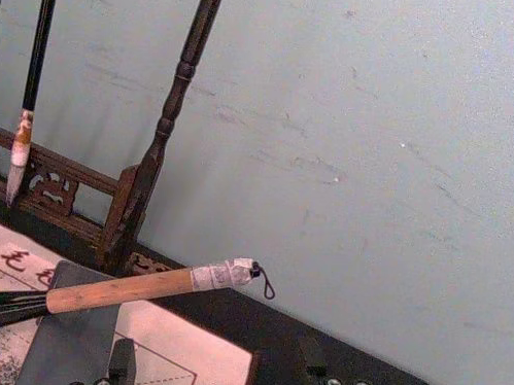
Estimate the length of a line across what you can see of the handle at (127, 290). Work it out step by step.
Real size: about 11.4 cm
Opposite edges: (46, 304), (253, 269)
Size in the image = sqrt((253 - 46)^2 + (304 - 269)^2) = 210 px
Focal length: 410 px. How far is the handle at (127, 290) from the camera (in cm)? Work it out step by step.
Depth = focal length * real size / size in the image = 410 * 11.4 / 210 = 22.3 cm
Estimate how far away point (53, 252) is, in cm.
38.5
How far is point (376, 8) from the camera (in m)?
0.33
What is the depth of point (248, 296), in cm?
44.8
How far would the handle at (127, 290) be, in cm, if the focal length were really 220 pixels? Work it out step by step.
Depth = focal length * real size / size in the image = 220 * 11.4 / 210 = 11.9 cm
